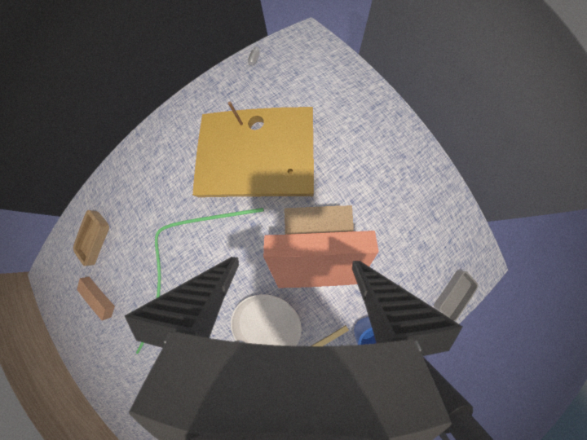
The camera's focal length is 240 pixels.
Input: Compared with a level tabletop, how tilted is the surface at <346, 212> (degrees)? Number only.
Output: 0
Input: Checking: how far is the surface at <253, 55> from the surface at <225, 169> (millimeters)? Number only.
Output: 244
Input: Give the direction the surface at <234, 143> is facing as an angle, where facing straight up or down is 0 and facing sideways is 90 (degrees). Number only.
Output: 0
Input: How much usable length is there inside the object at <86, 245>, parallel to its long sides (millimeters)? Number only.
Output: 94
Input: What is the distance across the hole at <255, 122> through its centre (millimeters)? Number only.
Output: 27
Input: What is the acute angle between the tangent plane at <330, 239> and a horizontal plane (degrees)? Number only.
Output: 27
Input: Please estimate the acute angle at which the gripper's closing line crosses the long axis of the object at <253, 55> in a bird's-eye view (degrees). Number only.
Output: 81
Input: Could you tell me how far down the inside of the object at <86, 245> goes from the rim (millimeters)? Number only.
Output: 19
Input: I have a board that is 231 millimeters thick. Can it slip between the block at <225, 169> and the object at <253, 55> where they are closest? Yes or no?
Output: no
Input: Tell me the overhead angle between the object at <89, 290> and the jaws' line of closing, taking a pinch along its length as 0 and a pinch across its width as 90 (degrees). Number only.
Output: 30
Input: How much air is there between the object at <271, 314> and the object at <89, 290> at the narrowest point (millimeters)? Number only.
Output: 277
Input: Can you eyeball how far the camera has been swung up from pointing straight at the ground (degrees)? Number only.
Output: 5
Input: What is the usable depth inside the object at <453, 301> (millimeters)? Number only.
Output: 19
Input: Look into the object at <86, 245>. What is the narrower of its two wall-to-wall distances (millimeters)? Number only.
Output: 49
